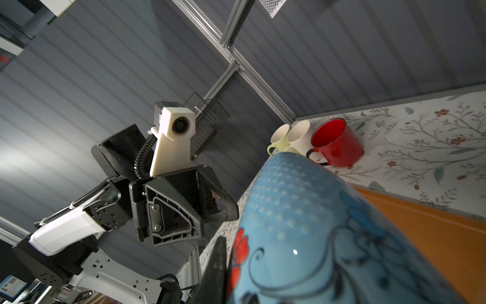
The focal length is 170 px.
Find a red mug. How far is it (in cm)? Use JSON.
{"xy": [335, 140], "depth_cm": 38.4}
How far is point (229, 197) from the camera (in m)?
0.178
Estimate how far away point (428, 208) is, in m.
0.249
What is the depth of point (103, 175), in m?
0.675
